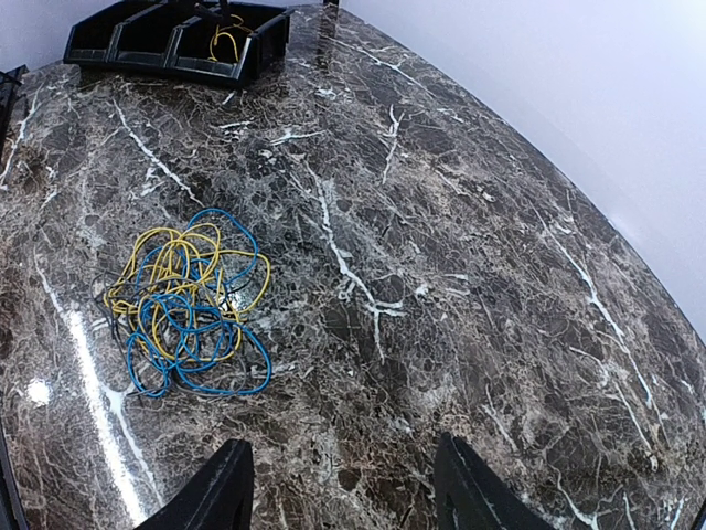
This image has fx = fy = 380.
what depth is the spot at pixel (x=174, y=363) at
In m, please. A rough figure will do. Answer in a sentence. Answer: From where the picture was taken, the spot at pixel (x=174, y=363) is about 0.25 meters away.
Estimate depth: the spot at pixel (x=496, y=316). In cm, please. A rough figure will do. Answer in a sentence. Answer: The distance between the lens and the spot at pixel (x=496, y=316) is 32 centimeters.
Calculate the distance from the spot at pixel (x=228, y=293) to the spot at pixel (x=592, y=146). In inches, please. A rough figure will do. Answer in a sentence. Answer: The segment joining the spot at pixel (x=228, y=293) and the spot at pixel (x=592, y=146) has a length of 20 inches.
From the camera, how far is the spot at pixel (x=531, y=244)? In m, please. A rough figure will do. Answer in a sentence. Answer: Along the camera's viewing axis, the spot at pixel (x=531, y=244) is 0.38 meters out.
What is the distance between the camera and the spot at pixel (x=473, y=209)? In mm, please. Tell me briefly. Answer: The spot at pixel (x=473, y=209) sits 395 millimeters from the camera.
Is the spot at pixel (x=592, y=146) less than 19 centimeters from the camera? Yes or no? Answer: no
